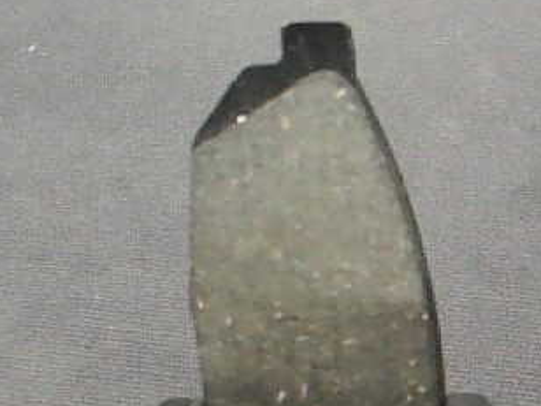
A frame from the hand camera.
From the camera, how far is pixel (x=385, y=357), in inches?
about 4.7 inches
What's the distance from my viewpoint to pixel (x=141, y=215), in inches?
about 17.7 inches
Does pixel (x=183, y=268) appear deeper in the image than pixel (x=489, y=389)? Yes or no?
yes
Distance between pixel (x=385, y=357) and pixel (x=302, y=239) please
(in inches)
about 0.8 inches
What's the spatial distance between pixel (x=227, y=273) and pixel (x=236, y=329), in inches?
about 0.3 inches
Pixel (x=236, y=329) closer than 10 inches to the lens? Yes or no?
yes
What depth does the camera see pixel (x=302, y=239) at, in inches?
about 4.7 inches
